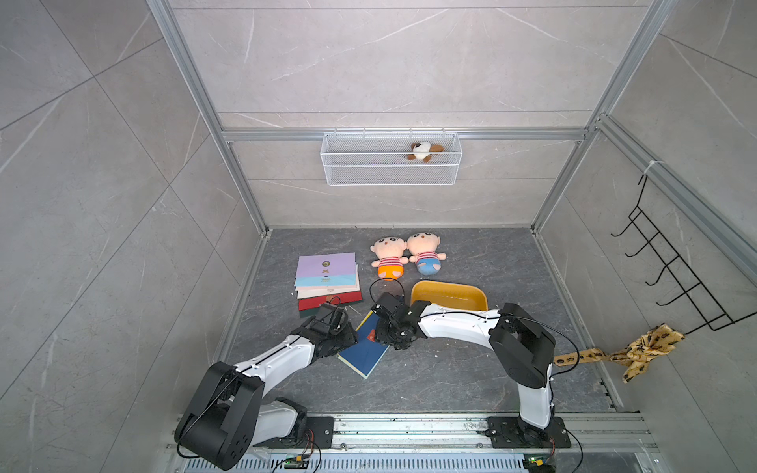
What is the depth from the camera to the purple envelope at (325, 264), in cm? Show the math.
Real size ≈ 22.5 cm
Edges: (296, 266), (354, 262)
Size in the image = √((354 - 296)² + (266 - 262)²) = 58 px
Focal length ≈ 290 px
Distance = focal length · real size / size in the image = 290 · 22.5 / 58 = 112.5 cm
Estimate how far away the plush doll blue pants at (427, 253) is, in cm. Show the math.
Real size ≈ 16.6 cm
Edges: (427, 231), (427, 275)
Size in the image = 275 - 231 = 44 px
Distance = focal length · real size / size in the image = 290 · 16.6 / 44 = 109.4 cm
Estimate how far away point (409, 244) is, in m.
1.08
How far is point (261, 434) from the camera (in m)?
0.53
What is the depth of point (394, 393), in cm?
81.6
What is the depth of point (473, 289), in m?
0.96
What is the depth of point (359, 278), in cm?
106.0
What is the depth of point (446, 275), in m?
1.07
